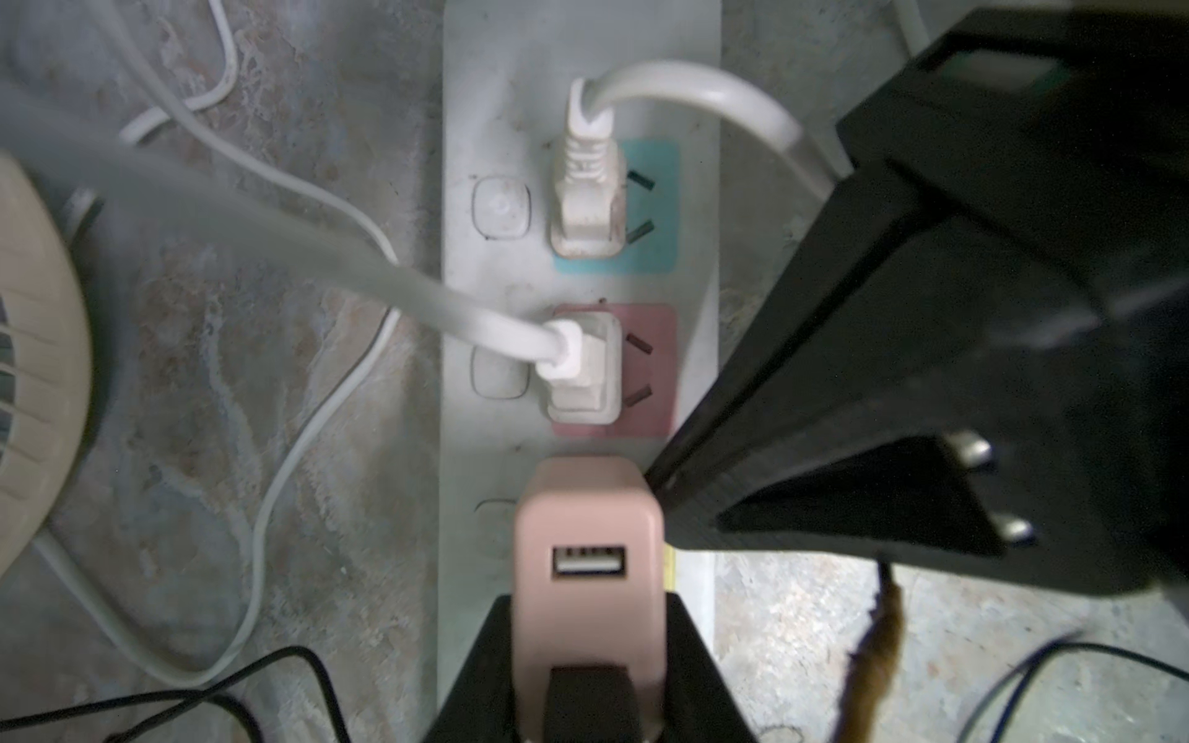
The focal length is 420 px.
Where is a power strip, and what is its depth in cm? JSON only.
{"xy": [518, 50], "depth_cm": 11.4}
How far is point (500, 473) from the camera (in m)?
0.117
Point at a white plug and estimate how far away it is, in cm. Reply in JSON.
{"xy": [588, 223], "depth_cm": 10.6}
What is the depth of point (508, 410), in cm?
11.6
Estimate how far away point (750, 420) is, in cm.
7.5
